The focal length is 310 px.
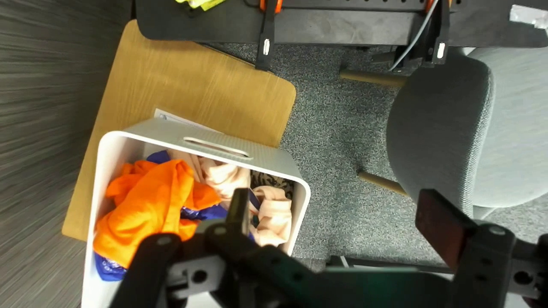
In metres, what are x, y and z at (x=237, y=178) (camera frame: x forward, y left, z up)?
(0.464, 0.056, -0.033)

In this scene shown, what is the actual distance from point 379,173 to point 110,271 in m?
1.12

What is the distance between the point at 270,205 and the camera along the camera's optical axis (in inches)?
17.85

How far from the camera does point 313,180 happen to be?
1.35 m

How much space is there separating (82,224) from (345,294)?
0.69m

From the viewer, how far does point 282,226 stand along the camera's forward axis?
0.44 meters

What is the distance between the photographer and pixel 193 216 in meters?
0.48

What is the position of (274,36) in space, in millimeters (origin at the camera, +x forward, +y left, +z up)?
(409, 1, 156)

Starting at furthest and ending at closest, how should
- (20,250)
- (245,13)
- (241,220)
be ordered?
(20,250) > (245,13) > (241,220)

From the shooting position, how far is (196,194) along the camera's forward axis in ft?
1.49

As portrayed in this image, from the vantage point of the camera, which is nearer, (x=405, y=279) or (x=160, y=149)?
(x=405, y=279)

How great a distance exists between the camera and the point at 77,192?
0.61 metres

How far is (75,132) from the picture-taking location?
0.72 meters

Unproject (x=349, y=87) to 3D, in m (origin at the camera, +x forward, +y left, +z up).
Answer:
(1.244, -0.292, 0.271)

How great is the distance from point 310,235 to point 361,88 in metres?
0.68

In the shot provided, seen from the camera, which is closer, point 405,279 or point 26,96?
point 405,279

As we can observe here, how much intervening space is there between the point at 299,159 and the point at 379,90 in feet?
1.39

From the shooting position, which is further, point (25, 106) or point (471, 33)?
point (25, 106)

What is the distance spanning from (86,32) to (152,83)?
0.902ft

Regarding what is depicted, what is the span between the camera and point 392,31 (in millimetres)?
444

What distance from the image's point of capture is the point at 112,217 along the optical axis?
43.0cm

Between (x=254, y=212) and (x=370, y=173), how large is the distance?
90.5cm

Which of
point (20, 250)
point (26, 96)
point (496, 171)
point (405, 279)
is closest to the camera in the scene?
point (405, 279)
